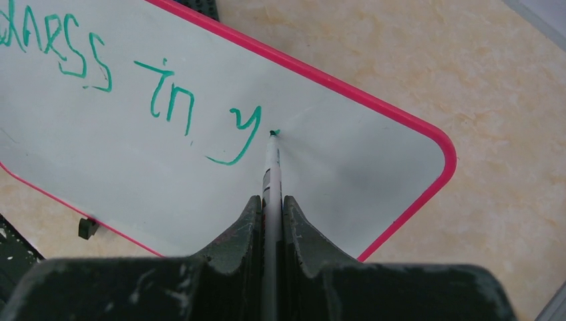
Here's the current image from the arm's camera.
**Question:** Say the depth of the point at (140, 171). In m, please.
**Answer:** Its depth is about 0.266 meters.

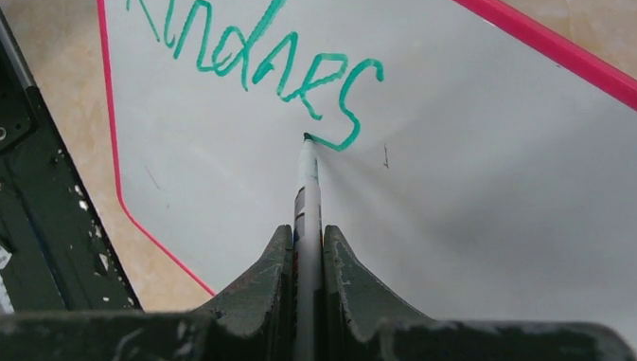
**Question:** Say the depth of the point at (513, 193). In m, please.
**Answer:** Its depth is about 0.148 meters.

